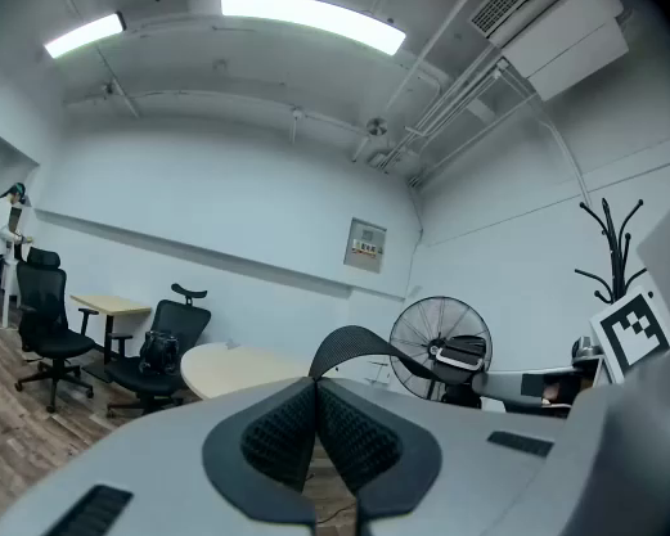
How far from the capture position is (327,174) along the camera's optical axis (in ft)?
7.248

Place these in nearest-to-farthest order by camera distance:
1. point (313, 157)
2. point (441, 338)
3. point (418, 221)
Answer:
point (441, 338) → point (313, 157) → point (418, 221)

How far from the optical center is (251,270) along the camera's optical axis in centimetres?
186.4

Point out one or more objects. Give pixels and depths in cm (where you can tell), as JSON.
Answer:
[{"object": "padded mesh shoulder strap", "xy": [359, 342]}, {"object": "coat rack", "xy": [615, 246]}, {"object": "standing fan", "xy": [418, 329], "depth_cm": 141.5}]

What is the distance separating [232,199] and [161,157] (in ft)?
3.675

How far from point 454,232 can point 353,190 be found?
1.223m

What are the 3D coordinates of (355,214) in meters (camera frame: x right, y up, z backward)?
(0.242, 0.627, -2.243)

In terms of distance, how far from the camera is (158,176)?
62.33 inches

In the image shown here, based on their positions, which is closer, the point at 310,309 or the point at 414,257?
the point at 310,309

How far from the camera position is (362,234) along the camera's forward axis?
7.343ft

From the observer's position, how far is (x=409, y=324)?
1405mm

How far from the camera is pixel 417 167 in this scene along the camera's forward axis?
232.3 centimetres

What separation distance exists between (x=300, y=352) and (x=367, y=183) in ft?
7.060

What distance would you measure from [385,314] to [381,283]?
36.0 cm

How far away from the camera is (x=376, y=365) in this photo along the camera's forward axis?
207.4 centimetres

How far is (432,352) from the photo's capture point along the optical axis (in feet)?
4.436

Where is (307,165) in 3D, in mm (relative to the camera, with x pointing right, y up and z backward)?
(-296, 1212, -2149)

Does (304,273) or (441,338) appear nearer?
(441,338)
